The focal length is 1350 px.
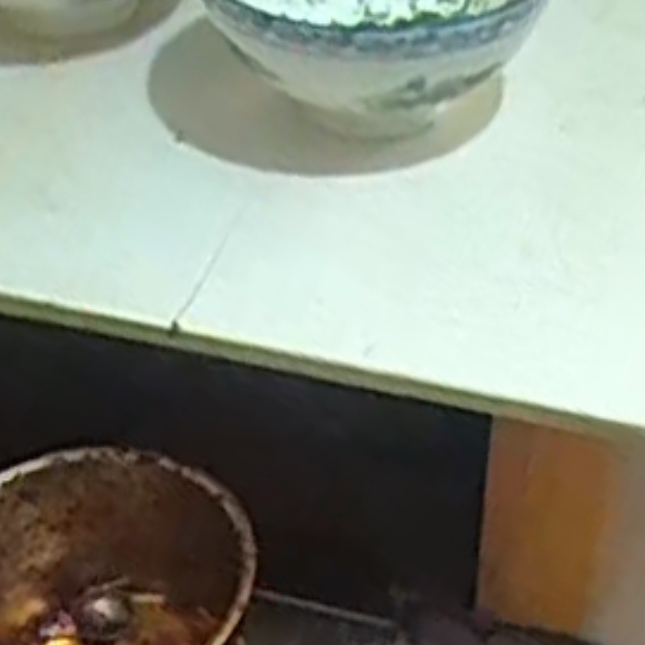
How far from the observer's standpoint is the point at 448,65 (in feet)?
2.22

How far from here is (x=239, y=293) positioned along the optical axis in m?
0.68

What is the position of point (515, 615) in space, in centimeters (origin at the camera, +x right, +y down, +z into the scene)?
(10.8, 16.4, 74.9)

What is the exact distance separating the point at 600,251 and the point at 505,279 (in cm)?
5.7

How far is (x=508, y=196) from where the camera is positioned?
2.357ft

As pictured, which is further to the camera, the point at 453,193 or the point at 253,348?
the point at 453,193

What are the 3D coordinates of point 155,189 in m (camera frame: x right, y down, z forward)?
(-0.088, -0.070, 0.732)

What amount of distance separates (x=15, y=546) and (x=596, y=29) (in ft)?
1.51

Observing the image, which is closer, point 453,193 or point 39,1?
point 453,193

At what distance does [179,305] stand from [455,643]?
24.6cm

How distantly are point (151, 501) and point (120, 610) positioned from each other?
0.08 meters

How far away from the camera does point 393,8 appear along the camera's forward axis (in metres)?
0.82

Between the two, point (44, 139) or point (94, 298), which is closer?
point (94, 298)

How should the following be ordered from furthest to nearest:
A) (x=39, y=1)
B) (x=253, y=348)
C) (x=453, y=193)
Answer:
(x=39, y=1), (x=453, y=193), (x=253, y=348)

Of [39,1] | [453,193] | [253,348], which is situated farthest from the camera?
[39,1]

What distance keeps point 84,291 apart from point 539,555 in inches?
10.68

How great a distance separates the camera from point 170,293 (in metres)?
0.68

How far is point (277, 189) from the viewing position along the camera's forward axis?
2.357 feet

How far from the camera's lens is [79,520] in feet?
2.54

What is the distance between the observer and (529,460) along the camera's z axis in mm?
644

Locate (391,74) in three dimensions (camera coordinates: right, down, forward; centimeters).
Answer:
(3.4, -12.2, 67.9)

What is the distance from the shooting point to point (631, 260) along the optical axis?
701 millimetres

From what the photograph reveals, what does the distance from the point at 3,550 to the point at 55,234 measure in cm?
17.1
